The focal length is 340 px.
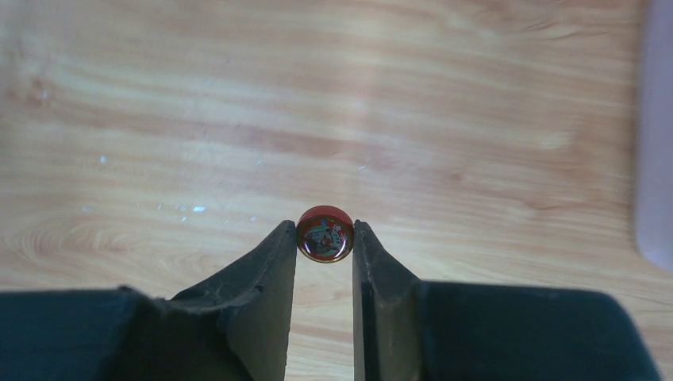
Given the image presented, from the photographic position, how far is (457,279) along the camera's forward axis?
246mm

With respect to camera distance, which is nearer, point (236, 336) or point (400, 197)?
point (236, 336)

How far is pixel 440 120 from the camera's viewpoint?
0.216 m

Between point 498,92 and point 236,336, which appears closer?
point 236,336

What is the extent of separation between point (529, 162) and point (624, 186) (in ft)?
0.224

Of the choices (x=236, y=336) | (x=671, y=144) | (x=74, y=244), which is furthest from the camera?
(x=74, y=244)

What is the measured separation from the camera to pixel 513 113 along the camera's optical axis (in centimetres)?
21.5

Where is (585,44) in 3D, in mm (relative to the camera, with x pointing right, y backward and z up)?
(152, -203, 87)

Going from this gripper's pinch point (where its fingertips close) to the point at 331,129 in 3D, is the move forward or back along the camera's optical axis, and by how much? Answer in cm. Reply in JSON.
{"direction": "forward", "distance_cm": 7.0}

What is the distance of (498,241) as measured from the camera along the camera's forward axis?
0.781 ft

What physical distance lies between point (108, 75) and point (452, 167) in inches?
8.96

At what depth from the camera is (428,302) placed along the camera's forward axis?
0.033 metres

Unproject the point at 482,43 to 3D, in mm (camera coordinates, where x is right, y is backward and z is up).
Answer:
(90, -204, 88)

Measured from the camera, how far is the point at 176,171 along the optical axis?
0.746ft

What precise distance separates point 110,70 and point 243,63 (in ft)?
0.274

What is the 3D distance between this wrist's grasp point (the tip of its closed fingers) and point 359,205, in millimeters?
86

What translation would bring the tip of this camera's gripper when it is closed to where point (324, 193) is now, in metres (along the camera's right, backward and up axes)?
(0.000, -0.081, 0.015)

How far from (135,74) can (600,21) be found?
28.4 centimetres

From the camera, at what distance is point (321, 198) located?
0.758 ft

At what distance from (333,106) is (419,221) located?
97mm

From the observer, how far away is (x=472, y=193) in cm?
22.9

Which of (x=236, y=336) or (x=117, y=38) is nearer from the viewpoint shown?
(x=236, y=336)

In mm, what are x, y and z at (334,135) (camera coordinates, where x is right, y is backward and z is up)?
(1, -220, 34)

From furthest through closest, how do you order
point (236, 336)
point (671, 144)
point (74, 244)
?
1. point (74, 244)
2. point (671, 144)
3. point (236, 336)

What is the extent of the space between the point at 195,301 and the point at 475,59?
207mm

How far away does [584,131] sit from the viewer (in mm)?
217

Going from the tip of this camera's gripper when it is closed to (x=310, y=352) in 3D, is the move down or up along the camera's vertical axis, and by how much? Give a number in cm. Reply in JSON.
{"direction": "down", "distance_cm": 11.0}
